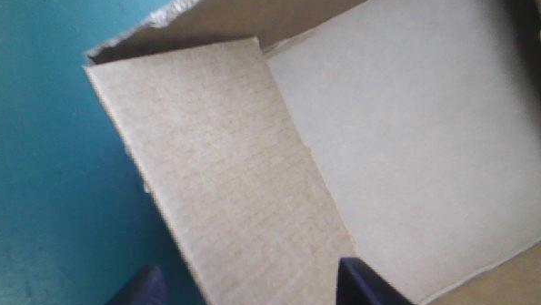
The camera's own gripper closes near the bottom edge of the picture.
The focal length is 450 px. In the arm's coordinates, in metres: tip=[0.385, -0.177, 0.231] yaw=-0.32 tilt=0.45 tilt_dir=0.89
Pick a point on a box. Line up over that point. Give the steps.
Box: pixel (307, 124)
Where the gripper would land: (206, 244)
Gap right in the image ~ 0.065 m
Gap up in the image ~ 0.072 m
Image right, in the arm's axes = (cos(yaw), sin(yaw)) = (cos(-0.32), sin(-0.32)) = (0.949, -0.315)
Image up, in the arm's axes = (-sin(yaw), cos(yaw)) = (0.315, 0.949)
Move = gap right * image right + gap up * image up = 0.065 * (0.949, -0.315) + 0.072 * (0.315, 0.949) = (0.084, 0.048) m
New position = tip + move = (0.385, -0.177) + (0.084, 0.048) = (0.469, -0.129) m
Distance to move = sqrt(0.084**2 + 0.048**2) = 0.097 m
Lined up before the move (within 0.02 m)? 0.097 >= 0.02, so no
